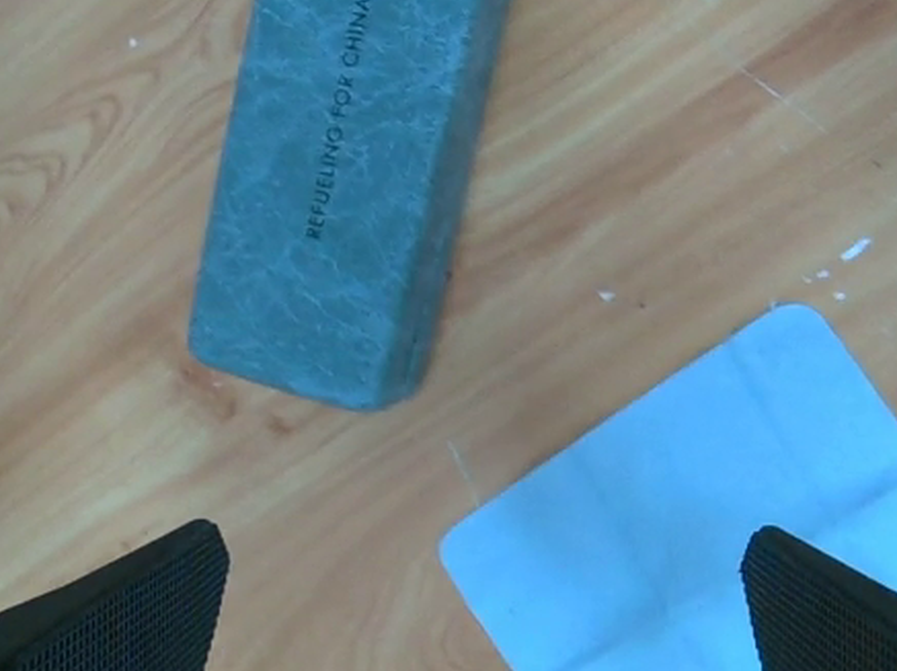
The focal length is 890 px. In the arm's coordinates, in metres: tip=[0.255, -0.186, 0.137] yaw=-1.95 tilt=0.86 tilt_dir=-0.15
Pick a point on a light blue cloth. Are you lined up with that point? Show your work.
Light blue cloth: pixel (592, 561)
Where the gripper would land if it went straight down: (592, 470)
Error right in the picture ≈ 0.000 m
Error up in the picture ≈ -0.028 m
Picture right, in the arm's axes = (cos(yaw), sin(yaw)) = (cos(-1.95), sin(-1.95)) = (-0.370, -0.929)
Picture up, in the arm's axes = (-sin(yaw), cos(yaw)) = (0.929, -0.370)
Move = error right · picture right + error up · picture up = 0.000 · (-0.370, -0.929) + (-0.028) · (0.929, -0.370) = (-0.026, 0.010) m
Target = tip + move = (0.255, -0.186) + (-0.026, 0.010) = (0.229, -0.176) m
Length of the move = √((-0.026)² + 0.010²) = 0.028 m
Lined up (within 0.02 m)? 0.028 ≥ 0.02, so no
